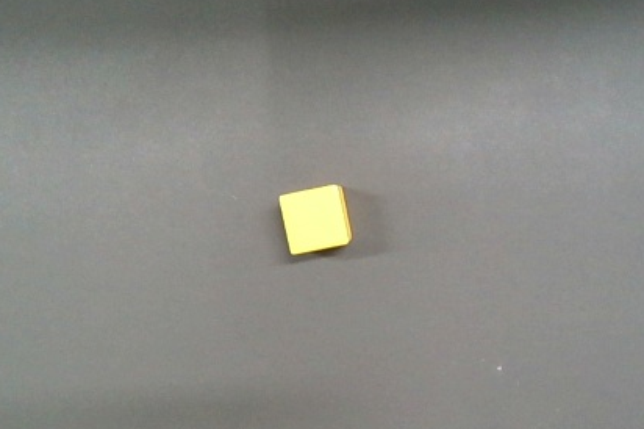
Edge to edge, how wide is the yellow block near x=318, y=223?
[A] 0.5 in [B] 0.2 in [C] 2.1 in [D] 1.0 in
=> C
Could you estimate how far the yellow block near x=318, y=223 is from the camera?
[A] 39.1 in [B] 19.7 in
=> B
